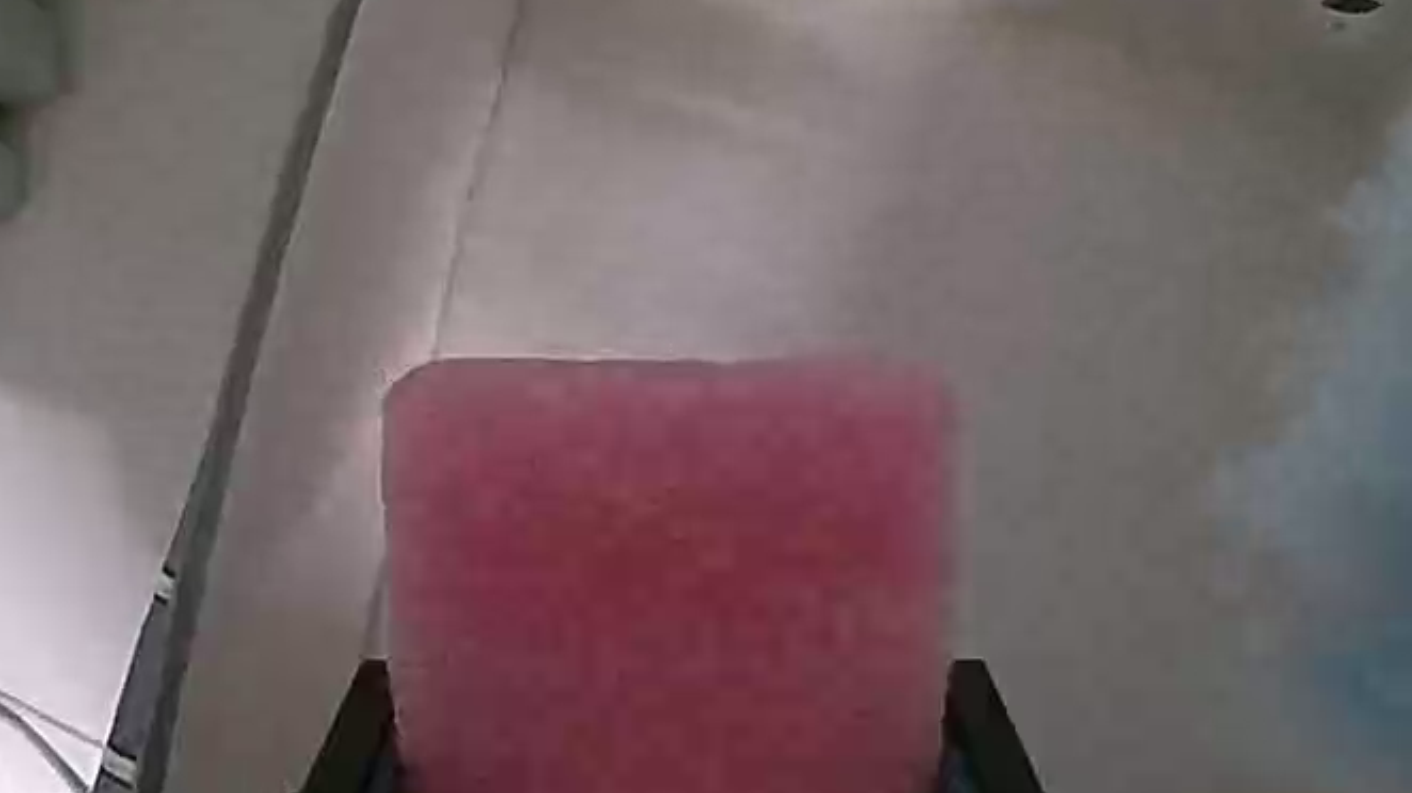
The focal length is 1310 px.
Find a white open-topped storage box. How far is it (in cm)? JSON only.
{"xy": [977, 35], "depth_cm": 27.0}
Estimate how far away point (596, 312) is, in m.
0.260
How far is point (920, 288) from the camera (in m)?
0.259
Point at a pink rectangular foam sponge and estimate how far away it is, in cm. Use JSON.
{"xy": [670, 585], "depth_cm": 10.2}
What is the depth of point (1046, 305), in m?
0.258
